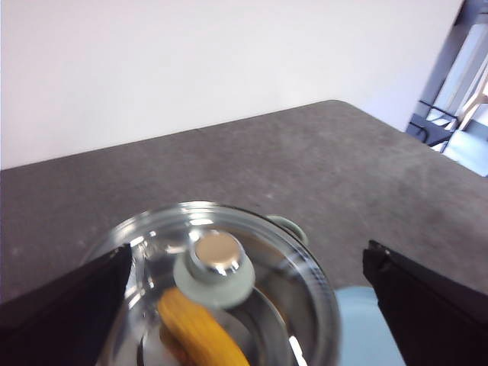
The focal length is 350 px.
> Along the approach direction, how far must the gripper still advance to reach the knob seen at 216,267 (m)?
0.128
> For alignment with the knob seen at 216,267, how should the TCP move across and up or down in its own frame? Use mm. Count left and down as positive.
[+27, +93]
